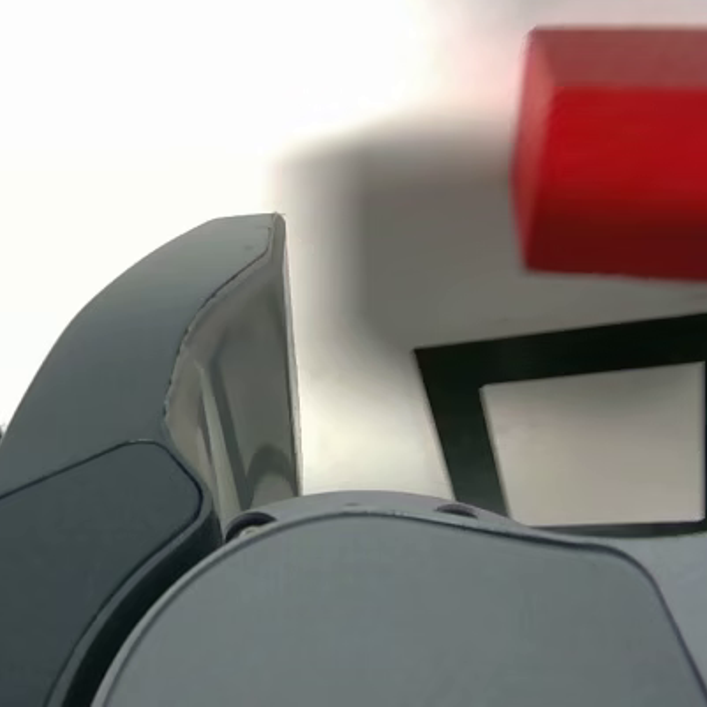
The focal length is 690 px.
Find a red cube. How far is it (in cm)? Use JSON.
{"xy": [644, 152], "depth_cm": 12.3}
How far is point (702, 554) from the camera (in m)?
0.055
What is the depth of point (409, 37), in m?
0.160
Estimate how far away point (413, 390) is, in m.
0.222
